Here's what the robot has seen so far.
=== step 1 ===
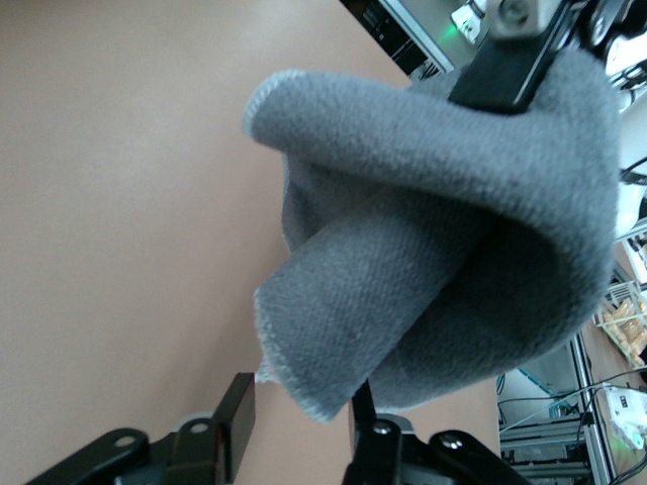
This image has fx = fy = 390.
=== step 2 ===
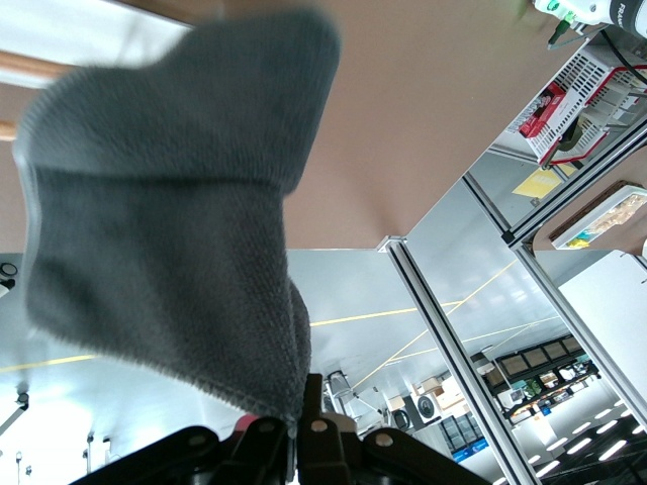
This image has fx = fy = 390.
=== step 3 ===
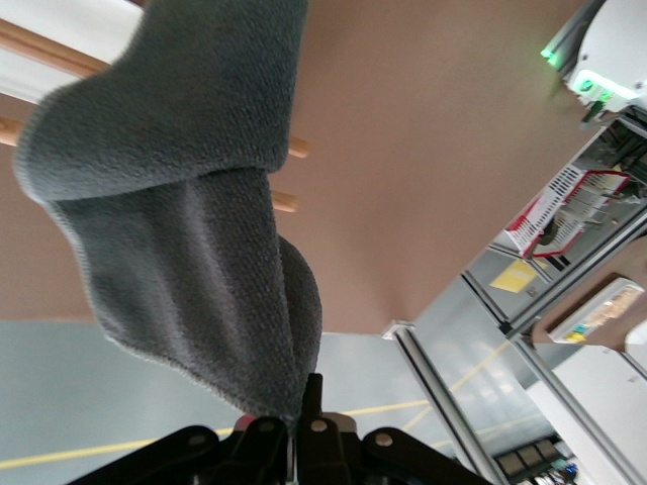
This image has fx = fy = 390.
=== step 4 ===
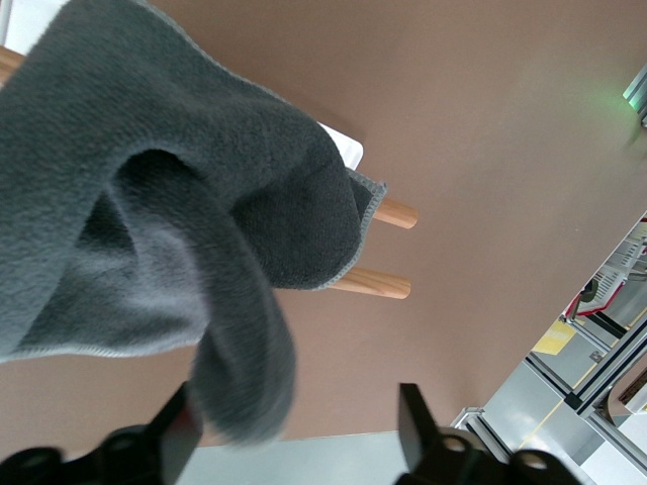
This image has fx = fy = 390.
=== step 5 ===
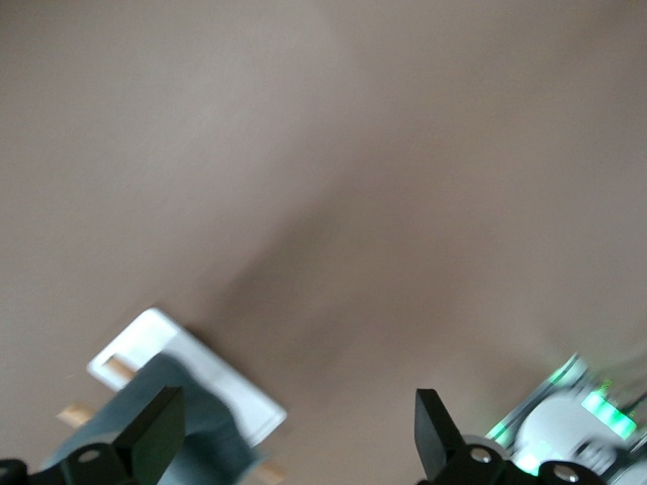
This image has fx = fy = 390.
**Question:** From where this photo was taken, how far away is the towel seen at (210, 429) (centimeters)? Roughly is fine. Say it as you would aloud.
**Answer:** Twenty-six centimetres

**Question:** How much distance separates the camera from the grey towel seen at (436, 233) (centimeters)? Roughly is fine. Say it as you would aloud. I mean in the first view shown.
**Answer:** Twelve centimetres

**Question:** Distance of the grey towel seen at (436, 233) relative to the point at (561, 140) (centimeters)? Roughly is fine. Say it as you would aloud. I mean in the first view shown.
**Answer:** Four centimetres

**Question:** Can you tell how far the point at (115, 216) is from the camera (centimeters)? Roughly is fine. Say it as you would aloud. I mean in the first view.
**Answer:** Forty-nine centimetres

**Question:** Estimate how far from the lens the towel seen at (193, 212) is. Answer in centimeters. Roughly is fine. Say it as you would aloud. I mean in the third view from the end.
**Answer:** Fifteen centimetres

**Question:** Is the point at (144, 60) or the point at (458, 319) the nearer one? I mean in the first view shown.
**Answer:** The point at (458, 319)

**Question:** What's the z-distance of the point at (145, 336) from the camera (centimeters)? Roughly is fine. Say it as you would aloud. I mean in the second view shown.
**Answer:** Fifteen centimetres

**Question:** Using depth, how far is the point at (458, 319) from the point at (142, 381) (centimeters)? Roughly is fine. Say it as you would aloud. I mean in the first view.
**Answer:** Forty centimetres

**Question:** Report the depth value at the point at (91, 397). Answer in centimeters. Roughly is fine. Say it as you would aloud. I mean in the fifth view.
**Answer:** Forty-eight centimetres

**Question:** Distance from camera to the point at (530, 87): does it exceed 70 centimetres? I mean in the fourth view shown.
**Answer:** No

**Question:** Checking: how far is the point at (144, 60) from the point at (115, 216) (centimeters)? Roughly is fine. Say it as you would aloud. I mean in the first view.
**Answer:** Thirty-one centimetres

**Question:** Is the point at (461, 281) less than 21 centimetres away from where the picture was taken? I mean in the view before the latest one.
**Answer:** No

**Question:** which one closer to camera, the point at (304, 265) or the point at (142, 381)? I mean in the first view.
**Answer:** The point at (304, 265)

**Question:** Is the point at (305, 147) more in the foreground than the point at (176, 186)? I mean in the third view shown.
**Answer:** No

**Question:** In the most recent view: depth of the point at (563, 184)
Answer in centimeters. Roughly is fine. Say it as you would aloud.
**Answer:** Fifty-six centimetres

